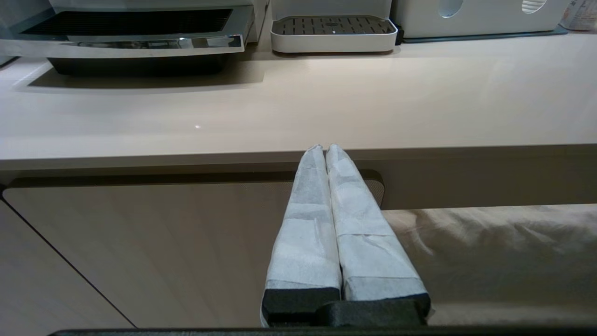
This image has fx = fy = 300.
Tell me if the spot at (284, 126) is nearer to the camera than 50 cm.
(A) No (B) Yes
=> B
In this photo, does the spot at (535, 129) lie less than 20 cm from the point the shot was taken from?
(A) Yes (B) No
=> B
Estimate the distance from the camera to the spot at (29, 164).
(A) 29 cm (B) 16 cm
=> A
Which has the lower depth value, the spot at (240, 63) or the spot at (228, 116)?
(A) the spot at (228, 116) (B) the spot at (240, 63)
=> A
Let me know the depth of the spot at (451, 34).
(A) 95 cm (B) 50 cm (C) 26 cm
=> B
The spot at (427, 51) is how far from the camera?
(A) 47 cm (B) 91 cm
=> A
